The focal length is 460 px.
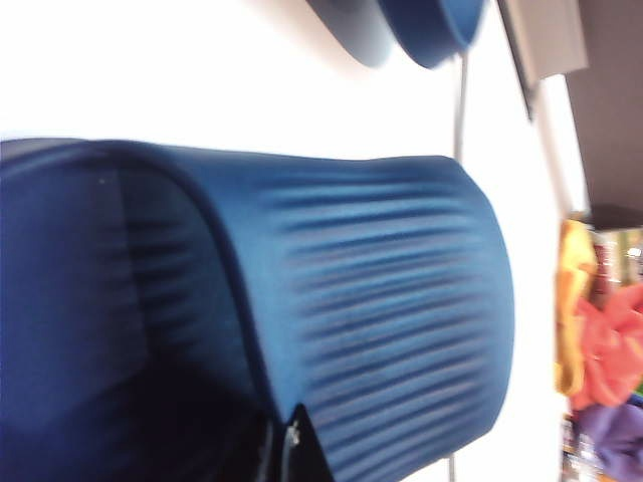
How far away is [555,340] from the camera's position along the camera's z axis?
592 mm

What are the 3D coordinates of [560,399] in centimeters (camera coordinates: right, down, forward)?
(30.6, 21.0, 60.4)

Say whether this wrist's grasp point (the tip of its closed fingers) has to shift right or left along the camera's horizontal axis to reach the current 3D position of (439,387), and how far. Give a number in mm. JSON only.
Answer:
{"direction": "right", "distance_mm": 33}

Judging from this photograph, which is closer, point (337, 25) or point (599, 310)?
point (337, 25)

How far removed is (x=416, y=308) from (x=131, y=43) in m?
0.107

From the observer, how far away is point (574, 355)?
1.963ft

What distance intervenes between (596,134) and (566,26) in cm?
19.5

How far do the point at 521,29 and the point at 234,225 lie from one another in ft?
1.809

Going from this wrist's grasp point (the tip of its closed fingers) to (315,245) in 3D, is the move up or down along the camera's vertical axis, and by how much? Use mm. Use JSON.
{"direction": "up", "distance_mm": 36}

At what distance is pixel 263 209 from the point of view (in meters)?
0.086

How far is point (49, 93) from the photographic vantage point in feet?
0.366

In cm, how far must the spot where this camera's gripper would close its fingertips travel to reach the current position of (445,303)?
4.2

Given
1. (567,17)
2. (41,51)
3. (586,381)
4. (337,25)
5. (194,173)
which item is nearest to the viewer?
(194,173)

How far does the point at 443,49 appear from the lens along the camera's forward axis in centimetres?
19.5

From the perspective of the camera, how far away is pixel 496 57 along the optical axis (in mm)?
432

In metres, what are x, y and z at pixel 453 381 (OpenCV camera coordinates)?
(0.027, 0.031, 0.100)

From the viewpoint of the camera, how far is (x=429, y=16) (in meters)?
0.180

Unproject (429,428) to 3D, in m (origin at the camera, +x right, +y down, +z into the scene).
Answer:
(0.022, 0.040, 0.097)

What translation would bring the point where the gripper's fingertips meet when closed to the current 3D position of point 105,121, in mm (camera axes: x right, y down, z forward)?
(-50, -69, 27)

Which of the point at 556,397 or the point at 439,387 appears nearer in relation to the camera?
the point at 439,387

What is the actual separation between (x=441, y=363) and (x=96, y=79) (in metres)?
0.112

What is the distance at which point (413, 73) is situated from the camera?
0.281 metres

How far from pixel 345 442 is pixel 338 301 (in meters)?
0.027

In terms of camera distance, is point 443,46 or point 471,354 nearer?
point 471,354

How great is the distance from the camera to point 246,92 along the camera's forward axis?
0.166m

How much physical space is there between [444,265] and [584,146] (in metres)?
0.676

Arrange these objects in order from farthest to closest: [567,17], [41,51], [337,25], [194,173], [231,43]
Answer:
[567,17], [337,25], [231,43], [41,51], [194,173]
